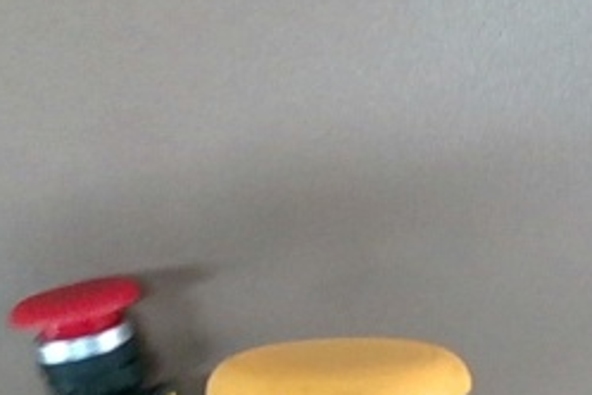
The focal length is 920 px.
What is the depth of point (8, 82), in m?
0.284
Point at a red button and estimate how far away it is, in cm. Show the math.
Position in the image: (86, 308)
Endpoints: (13, 326), (140, 295)
Apparent size = sqrt((140 - 13)^2 + (326 - 295)^2) = 131 px
True size ≈ 3.8 cm
Distance from the camera = focal length * true size / apparent size = 920 * 3.8 / 131 = 26.7 cm
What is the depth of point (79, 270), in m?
0.298
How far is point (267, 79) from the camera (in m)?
0.283
